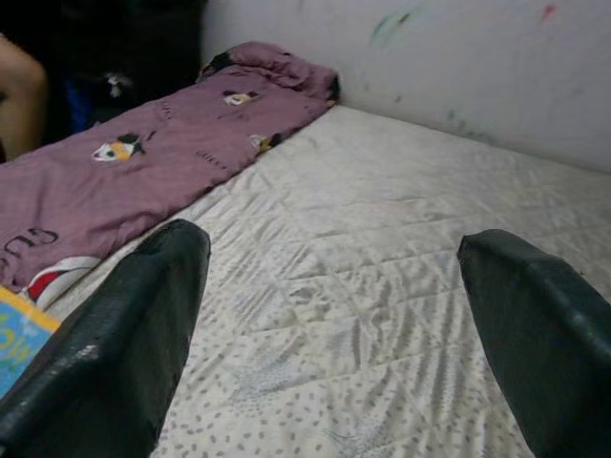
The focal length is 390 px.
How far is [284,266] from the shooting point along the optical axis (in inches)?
25.96

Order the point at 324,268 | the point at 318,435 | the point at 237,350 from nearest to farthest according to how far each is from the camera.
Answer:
1. the point at 318,435
2. the point at 237,350
3. the point at 324,268

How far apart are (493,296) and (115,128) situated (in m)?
1.07

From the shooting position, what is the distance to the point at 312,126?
1172 mm

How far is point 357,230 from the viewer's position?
769 mm

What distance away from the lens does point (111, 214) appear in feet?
2.25

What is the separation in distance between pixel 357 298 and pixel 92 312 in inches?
22.85

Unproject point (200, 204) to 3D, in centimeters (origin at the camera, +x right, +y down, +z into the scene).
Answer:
(-21.0, -4.2, 77.7)

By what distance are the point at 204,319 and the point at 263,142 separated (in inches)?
21.96

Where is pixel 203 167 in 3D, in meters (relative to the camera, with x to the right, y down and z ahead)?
(-0.225, -0.129, 0.861)

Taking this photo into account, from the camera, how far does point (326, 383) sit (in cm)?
49.4

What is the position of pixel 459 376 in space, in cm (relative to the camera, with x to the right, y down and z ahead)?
(21.0, 20.5, 52.6)

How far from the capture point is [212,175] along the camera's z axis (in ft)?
2.78

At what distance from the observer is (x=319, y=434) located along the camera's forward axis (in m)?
0.44

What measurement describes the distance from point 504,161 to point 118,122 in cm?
108.1

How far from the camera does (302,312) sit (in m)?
0.58

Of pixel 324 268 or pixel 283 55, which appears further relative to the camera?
pixel 283 55

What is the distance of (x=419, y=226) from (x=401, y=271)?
0.518ft

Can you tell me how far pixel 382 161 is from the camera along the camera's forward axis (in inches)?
40.83

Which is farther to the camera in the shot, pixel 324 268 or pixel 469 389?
pixel 324 268

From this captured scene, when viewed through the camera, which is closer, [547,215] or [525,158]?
[547,215]

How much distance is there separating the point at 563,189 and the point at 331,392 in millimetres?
915

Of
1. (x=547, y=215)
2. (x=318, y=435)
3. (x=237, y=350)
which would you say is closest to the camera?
(x=318, y=435)
